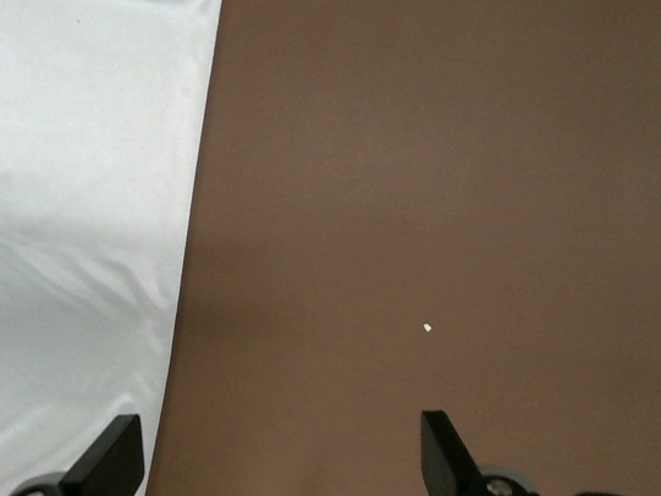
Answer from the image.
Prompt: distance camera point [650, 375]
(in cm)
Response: 62.5 cm

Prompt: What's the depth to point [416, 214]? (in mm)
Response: 567 mm

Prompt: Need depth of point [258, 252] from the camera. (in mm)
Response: 553 mm

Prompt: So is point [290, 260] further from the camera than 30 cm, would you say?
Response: yes

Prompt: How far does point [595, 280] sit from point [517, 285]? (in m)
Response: 0.102 m

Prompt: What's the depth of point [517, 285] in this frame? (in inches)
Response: 23.3 in

